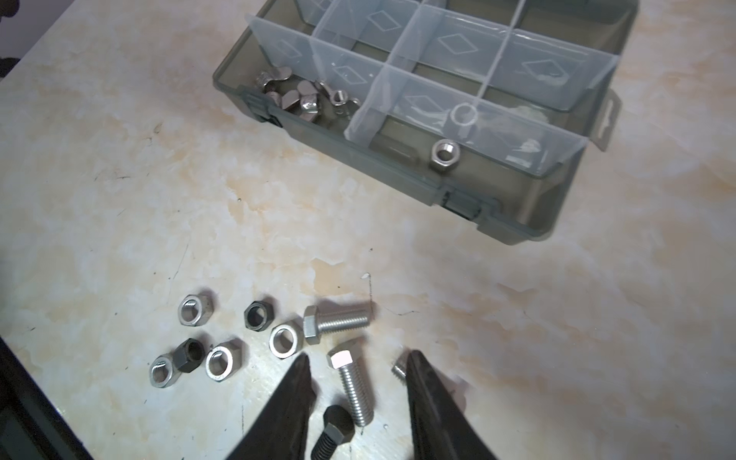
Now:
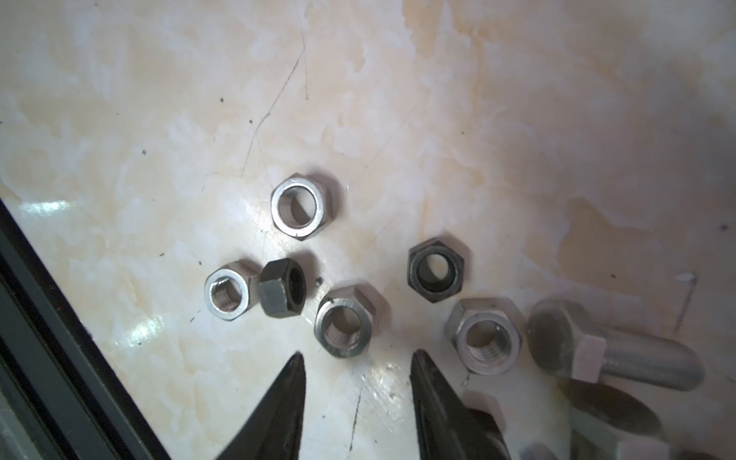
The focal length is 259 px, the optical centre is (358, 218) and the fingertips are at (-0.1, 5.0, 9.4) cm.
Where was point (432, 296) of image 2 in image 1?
[256, 328]
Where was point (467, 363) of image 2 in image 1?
[277, 355]
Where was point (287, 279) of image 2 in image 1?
[187, 347]
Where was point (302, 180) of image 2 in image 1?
[191, 296]
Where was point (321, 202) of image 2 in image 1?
[200, 303]
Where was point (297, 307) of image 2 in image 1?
[196, 361]
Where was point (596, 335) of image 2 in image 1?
[309, 315]
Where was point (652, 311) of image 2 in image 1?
[358, 296]
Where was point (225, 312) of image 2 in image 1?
[161, 382]
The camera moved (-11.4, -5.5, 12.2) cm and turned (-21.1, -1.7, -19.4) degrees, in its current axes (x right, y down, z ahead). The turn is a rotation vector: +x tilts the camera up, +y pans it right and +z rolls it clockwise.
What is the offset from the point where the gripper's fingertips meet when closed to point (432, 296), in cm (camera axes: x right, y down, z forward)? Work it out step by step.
In image 1: (256, 328)
Lens distortion: small
With the camera's turn undone = (256, 328) rotated by (21.1, 1.7, 19.4) degrees = (257, 193)
Parallax in x = 257 − 432 = -175 px
Pixels from centre = 257 − 358 = -101 px
Depth = (focal length × move right − pixels from centre × move ahead) / parallax = (259 × (-11.4) − (-101) × 12.2) / (-175) = (-2952.6 − (-1232.2)) / (-175) = -1720.4 / (-175) = 9.8 cm
Right of the camera ≈ 2.8 cm
Down from the camera ≈ 2.8 cm
From the fingertips = (right, down, depth) − fingertips = (2.8, 2.8, 9.8) − (-0.1, 5.0, 9.4) = (2.9, -2.2, 0.4) cm
Between the fingers? no
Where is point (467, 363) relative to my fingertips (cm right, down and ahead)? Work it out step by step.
In image 1: (277, 355)
Lens distortion: small
With the camera's turn undone = (277, 355) rotated by (21.1, 1.7, 19.4) degrees = (271, 221)
Parallax in x = 271 − 467 = -196 px
Pixels from centre = 271 − 358 = -87 px
Depth = (focal length × move right − pixels from centre × move ahead) / parallax = (259 × (-11.4) − (-87) × 12.2) / (-196) = (-2952.6 − (-1061.4)) / (-196) = -1891.2 / (-196) = 9.6 cm
Right of the camera ≈ 4.1 cm
Down from the camera ≈ 5.1 cm
From the fingertips = (right, down, depth) − fingertips = (4.1, 5.1, 9.6) − (-0.1, 5.0, 9.4) = (4.2, 0.1, 0.2) cm
Between the fingers? maybe
